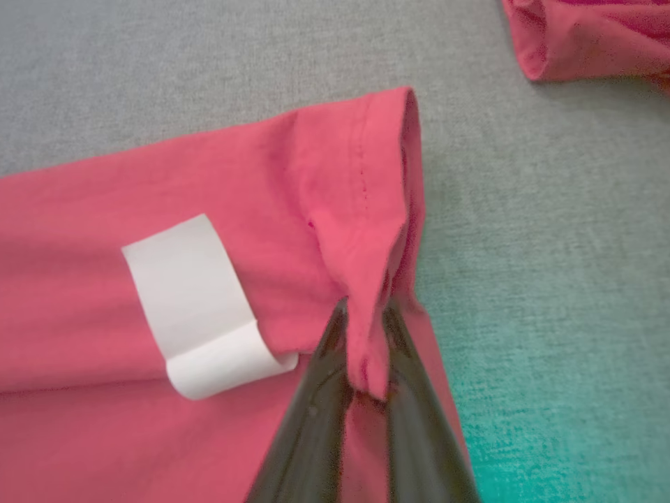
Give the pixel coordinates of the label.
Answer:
(199,300)

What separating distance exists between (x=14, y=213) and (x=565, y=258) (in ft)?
0.62

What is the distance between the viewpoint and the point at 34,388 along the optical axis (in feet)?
0.35

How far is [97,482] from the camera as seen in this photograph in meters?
0.10

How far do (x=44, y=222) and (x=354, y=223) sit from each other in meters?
0.11

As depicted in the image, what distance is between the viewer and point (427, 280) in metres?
0.10

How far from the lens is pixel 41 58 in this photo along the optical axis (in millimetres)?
182

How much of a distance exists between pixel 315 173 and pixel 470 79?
0.08 m

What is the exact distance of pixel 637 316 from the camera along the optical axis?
9.1 cm

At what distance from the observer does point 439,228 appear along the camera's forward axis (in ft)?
0.36

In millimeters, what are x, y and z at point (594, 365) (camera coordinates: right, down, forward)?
(72, 32, 88)

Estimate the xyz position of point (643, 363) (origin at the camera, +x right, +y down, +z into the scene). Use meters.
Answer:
(0.086, 0.031, 0.086)

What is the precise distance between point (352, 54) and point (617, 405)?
0.16m

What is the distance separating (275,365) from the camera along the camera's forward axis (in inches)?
3.65

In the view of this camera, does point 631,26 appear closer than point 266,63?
Yes

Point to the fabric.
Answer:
(364, 335)

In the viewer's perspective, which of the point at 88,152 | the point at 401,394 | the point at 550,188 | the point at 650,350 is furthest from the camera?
the point at 88,152

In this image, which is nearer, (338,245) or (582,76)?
(338,245)

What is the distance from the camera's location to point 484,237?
106mm
